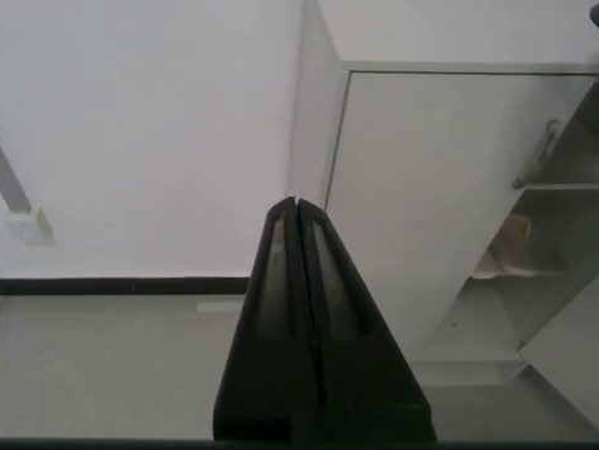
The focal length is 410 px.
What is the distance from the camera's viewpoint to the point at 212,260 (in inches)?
36.38

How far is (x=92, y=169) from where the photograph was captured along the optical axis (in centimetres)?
71.9

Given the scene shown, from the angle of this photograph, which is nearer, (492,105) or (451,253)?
(492,105)

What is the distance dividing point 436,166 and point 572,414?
788 mm

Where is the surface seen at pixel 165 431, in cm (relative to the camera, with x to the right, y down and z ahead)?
(-25.8, 39.7, 76.4)

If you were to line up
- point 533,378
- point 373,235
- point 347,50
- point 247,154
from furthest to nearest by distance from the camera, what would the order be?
point 533,378
point 247,154
point 373,235
point 347,50

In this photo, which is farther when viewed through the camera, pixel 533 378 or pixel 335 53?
pixel 533 378

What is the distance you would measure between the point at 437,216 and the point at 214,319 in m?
0.631

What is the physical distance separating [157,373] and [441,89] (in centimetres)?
78.8

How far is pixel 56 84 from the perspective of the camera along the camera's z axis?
0.607 meters

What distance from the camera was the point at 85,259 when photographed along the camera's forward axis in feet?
2.901

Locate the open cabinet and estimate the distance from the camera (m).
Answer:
(413, 199), 0.473 m

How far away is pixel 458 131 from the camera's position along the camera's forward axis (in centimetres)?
41.2

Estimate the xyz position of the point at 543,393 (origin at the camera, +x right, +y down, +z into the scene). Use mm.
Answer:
(527, 365, 938)

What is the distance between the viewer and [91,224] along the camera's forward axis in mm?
812

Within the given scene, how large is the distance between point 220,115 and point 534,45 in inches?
17.43

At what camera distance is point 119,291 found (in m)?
0.962

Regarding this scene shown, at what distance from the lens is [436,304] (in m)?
0.658
